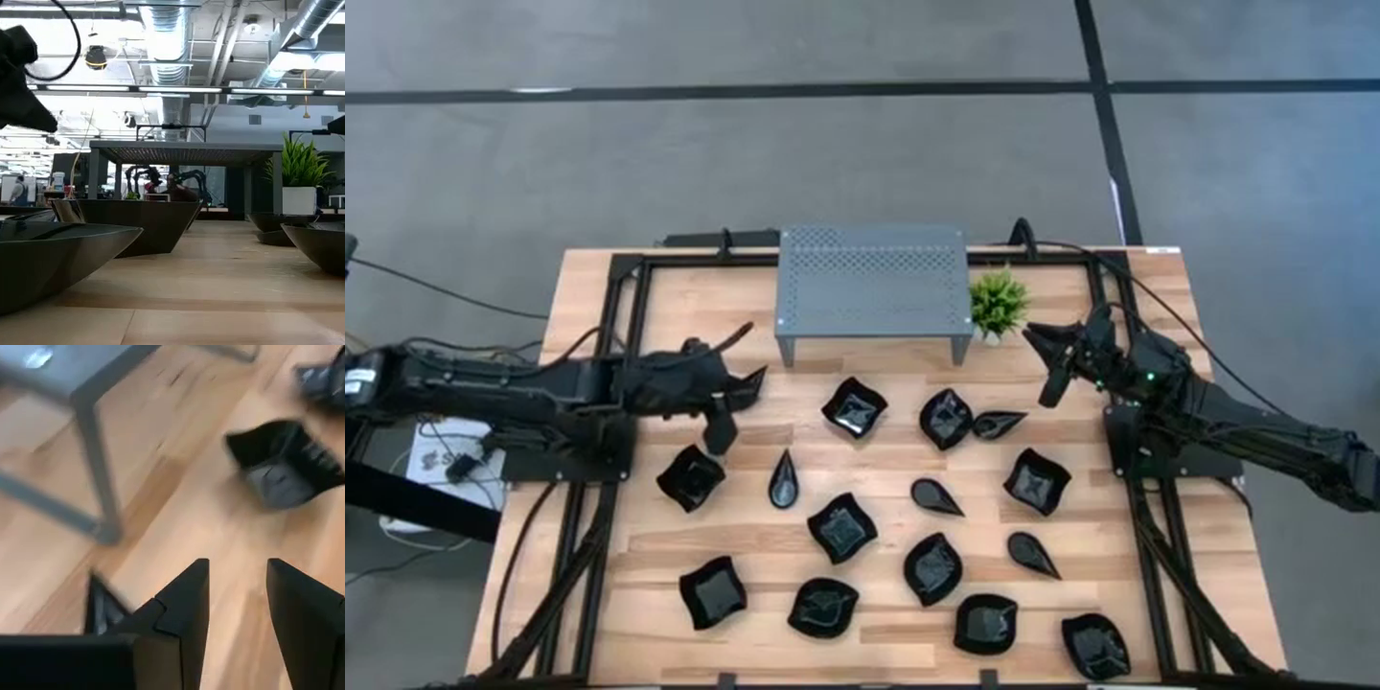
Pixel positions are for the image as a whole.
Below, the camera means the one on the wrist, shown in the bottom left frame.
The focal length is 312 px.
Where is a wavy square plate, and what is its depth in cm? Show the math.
Position in the image: (287, 463)
Edge pixels: (269, 422), (306, 502)
Span in pixels = sqrt((306 - 269)^2 + (502 - 422)^2) = 88 px
True span: about 7.9 cm
Distance = focal length * true span / span in pixels = 312 * 7.9 / 88 = 28.0 cm
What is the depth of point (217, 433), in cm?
31.3
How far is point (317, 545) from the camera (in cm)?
25.4
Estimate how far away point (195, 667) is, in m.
0.075
